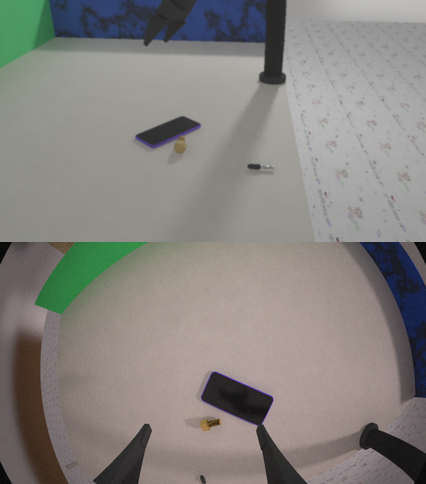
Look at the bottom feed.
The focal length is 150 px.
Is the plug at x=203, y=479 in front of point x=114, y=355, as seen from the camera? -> Yes
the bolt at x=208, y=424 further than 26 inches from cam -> No
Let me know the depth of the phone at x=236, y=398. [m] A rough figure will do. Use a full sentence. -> The estimated depth of the phone at x=236, y=398 from the camera is 0.32 metres.
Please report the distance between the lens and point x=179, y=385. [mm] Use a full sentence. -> The range from the camera to point x=179, y=385 is 357 millimetres.
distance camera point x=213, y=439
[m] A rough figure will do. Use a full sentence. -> The camera is separated from point x=213, y=439 by 0.33 metres.
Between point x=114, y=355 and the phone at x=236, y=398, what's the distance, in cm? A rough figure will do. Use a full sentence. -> The Euclidean distance from point x=114, y=355 to the phone at x=236, y=398 measures 41 centimetres.
